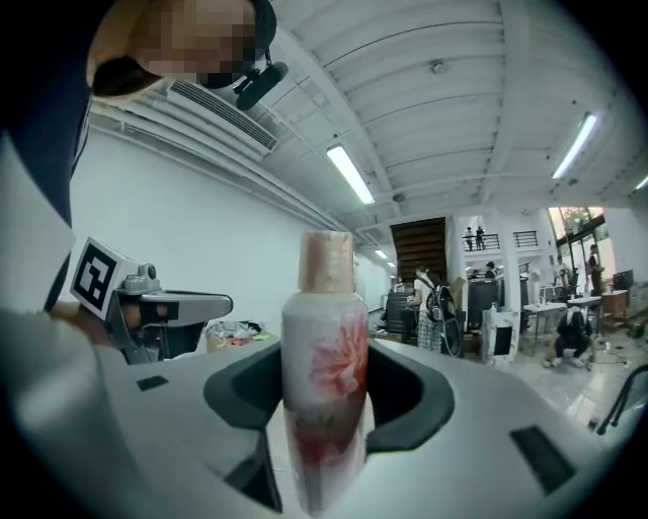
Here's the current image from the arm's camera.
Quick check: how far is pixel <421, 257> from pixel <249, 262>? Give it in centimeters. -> Close to 397.1 cm.
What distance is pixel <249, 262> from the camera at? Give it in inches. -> 79.1 in from the camera.
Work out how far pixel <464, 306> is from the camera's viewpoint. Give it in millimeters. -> 2134 mm.
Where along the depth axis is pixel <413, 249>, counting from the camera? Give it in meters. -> 3.622 m or so.
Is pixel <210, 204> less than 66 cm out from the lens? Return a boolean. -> false
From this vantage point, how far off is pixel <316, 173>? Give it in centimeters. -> That's 216.0 cm.
